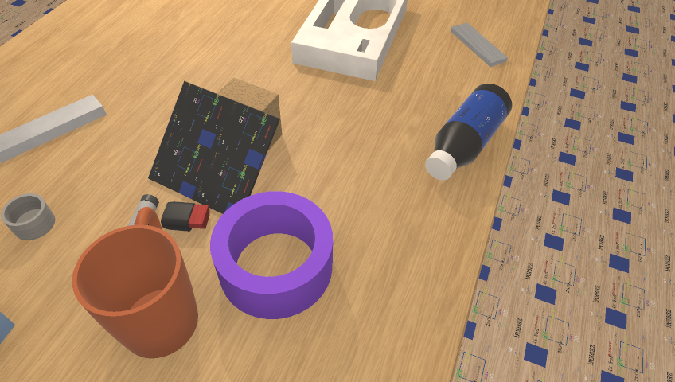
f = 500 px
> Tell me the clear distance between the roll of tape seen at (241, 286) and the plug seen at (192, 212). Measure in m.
0.030
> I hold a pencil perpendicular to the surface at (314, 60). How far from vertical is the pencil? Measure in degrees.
90
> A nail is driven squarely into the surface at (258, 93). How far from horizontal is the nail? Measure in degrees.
90
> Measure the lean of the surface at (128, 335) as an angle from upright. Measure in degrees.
3
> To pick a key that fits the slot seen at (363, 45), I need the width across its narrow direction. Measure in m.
0.010
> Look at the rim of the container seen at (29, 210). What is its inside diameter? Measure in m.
0.033
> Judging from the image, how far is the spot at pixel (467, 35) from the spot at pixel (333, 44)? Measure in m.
0.205
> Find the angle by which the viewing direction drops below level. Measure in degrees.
51
